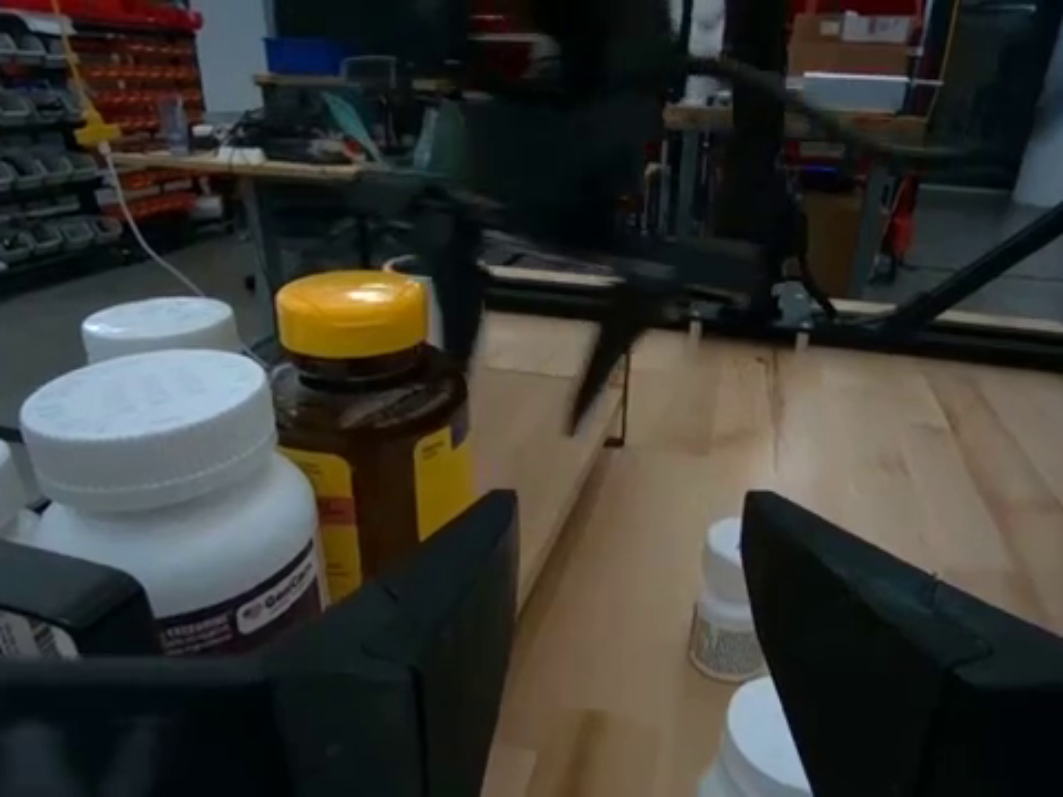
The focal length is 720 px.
If you number the objects in this photo along a horizontal line so that the small white bottle at 729,660 gets a smaller number than the small white-capped medicine bottle at 182,508, do you start counting from the right or left?
right

To stop the small white bottle at 729,660 from being pushed sideways into the yellow cap at 348,311, which side of the small white bottle at 729,660 should a stopper go on, right or left, as the camera sees it?
left

Does moving the yellow cap at 348,311 a short way to the left in the image take it farther from the small white-capped medicine bottle at 182,508?
no

